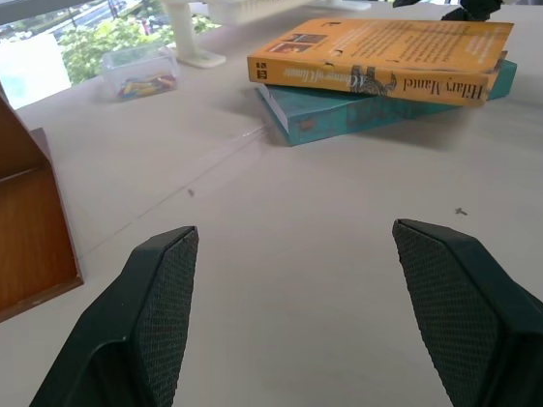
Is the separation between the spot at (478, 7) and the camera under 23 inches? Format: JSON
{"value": true}
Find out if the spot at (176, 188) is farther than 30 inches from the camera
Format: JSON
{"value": false}
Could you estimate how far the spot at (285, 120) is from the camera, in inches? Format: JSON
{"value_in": 13.3}
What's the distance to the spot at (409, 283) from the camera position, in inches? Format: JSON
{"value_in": 3.9}
